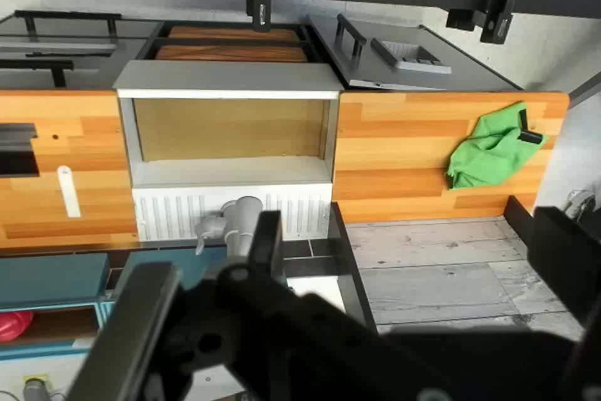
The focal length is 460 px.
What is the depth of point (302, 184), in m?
0.79
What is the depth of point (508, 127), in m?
0.78
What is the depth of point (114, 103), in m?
0.69
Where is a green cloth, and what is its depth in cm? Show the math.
Position in the image: (494, 154)
Opposite edges: (448, 185), (519, 127)
Span in the image = √((519 − 448)² + (185 − 127)²) = 92 px
True span ≈ 15.2 cm
Depth = focal length × true span ÷ span in the image = 460 × 15.2 ÷ 92 = 76.0 cm
